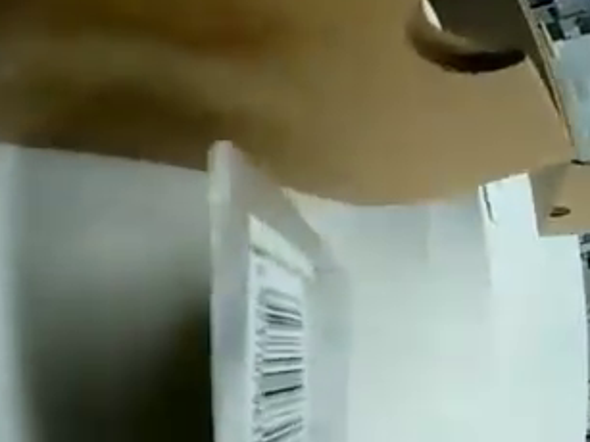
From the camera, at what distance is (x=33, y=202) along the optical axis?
0.393ft

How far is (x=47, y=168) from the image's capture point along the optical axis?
12.5 cm

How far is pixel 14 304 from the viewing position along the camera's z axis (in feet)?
0.35

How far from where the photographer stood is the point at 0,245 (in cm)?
10.9
